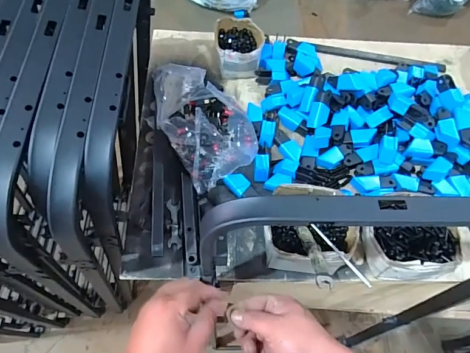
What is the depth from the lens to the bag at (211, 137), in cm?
66.9
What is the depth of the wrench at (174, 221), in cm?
65.4
